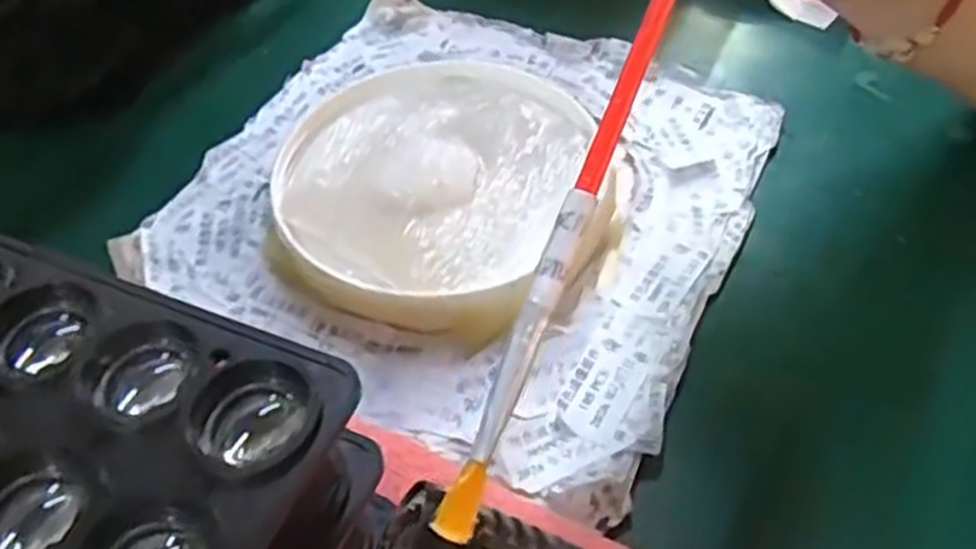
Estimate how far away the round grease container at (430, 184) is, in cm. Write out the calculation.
Edges: (271, 169), (581, 167)
Actual size ≈ 11.4 cm
Size in the image = √((581 - 271)² + (169 - 167)²) = 310 px
Focal length ≈ 860 px
Distance from the camera = focal length × actual size / size in the image = 860 × 11.4 / 310 = 31.6 cm
